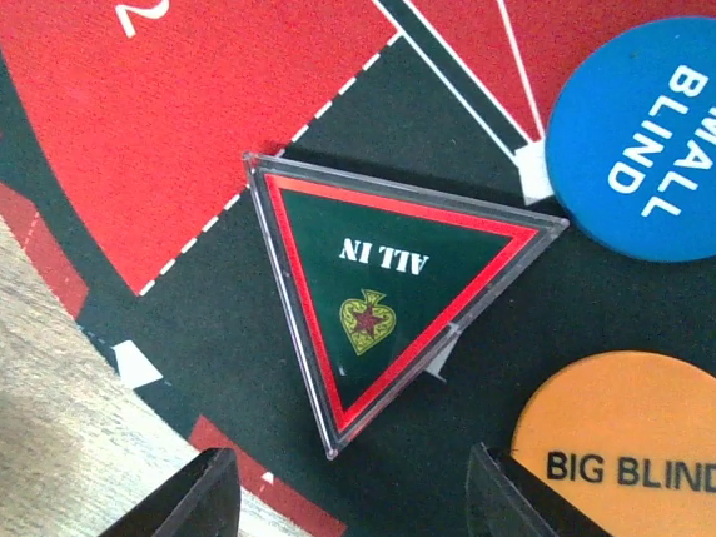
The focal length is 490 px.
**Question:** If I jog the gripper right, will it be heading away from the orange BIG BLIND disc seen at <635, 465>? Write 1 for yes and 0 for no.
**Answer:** 0

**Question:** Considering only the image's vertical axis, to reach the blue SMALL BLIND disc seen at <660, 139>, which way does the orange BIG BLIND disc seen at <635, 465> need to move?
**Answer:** up

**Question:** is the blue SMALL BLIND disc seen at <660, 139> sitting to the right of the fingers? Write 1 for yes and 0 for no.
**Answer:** 1

